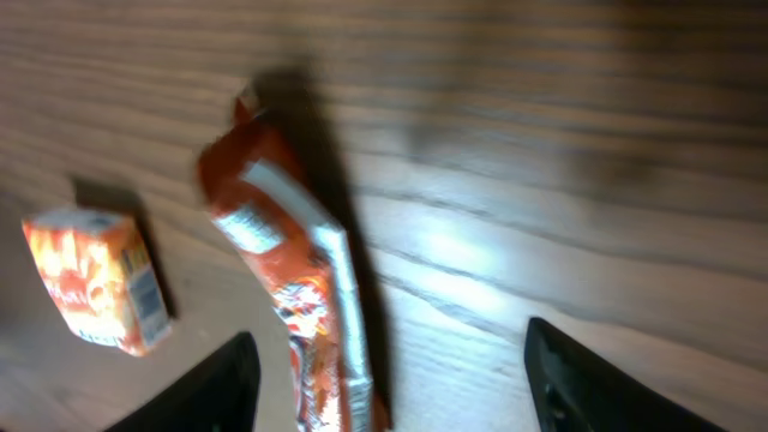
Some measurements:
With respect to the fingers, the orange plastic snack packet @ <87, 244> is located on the left.
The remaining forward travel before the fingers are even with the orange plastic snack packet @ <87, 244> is 8.2 centimeters.
